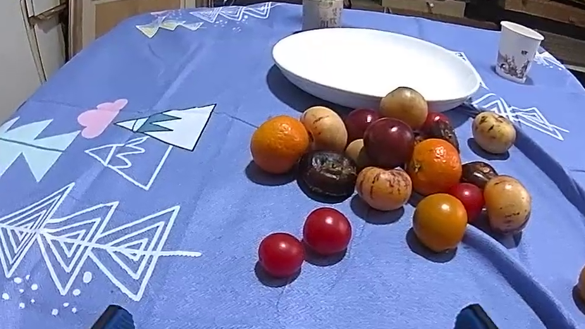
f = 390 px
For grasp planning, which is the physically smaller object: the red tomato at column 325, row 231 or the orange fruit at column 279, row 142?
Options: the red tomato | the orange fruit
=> the red tomato
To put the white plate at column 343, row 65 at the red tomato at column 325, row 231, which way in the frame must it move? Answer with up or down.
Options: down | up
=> down
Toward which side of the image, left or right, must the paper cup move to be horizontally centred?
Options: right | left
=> left
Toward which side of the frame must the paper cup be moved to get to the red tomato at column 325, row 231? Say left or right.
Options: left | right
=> left
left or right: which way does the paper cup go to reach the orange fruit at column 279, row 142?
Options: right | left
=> left
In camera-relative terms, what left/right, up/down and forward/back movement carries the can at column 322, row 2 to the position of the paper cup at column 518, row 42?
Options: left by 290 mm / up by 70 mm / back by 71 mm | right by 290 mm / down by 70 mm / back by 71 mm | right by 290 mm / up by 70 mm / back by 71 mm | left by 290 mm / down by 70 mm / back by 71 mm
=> right by 290 mm / down by 70 mm / back by 71 mm
